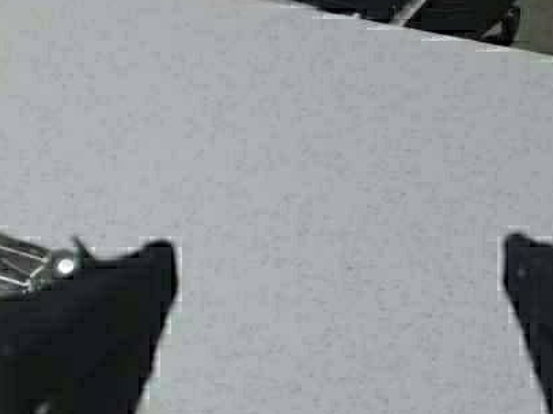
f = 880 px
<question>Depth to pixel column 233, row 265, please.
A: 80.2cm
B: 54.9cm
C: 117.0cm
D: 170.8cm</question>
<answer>B: 54.9cm</answer>
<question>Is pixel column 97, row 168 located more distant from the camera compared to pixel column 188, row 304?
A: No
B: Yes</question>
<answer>B: Yes</answer>
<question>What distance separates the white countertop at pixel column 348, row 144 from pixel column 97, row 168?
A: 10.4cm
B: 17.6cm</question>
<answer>B: 17.6cm</answer>
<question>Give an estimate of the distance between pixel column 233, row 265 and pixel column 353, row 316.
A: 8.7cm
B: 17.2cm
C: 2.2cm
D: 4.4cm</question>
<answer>A: 8.7cm</answer>
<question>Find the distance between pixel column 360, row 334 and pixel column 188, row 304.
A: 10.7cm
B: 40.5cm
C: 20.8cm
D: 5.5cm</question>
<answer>A: 10.7cm</answer>
